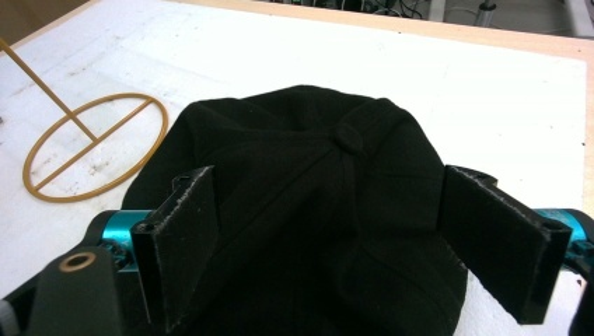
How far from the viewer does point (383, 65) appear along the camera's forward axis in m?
0.355

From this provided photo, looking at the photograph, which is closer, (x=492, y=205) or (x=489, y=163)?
(x=492, y=205)

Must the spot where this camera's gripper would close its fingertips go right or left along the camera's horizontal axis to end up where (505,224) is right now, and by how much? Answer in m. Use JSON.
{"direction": "right", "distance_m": 0.042}

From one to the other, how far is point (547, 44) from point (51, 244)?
546 millimetres

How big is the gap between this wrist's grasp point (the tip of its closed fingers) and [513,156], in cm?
22.8

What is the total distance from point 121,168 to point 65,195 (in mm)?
56

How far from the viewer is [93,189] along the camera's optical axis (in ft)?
0.972

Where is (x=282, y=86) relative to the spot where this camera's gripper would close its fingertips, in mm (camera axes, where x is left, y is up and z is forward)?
(26, 102, 244)

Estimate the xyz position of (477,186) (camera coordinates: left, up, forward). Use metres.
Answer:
(-0.050, -0.005, 0.083)

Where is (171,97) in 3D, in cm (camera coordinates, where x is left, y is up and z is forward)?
(15.3, 8.6, 37.2)

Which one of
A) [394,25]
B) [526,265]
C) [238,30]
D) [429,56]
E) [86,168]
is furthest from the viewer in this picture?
[238,30]

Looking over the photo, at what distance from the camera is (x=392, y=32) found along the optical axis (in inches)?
15.51

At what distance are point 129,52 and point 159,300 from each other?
49.5 cm

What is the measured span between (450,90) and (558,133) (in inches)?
3.93

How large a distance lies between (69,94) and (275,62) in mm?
284

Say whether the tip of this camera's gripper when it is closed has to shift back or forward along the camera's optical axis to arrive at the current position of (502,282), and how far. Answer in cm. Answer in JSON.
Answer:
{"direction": "back", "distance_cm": 3.8}

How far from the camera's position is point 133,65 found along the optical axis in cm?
43.2

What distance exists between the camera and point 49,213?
0.936 feet

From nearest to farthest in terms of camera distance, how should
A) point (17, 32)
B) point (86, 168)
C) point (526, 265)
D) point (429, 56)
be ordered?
point (526, 265)
point (86, 168)
point (429, 56)
point (17, 32)

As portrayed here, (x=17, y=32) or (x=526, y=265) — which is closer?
(x=526, y=265)

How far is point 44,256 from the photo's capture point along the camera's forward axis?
25.7 centimetres

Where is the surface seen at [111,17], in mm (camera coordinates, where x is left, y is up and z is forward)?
(338, 274, 551)

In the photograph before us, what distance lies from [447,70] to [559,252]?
31.8 cm

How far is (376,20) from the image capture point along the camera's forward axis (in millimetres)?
423

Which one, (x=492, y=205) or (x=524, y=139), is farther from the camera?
(x=524, y=139)

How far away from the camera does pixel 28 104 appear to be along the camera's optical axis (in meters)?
0.408

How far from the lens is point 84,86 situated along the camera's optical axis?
0.418 metres
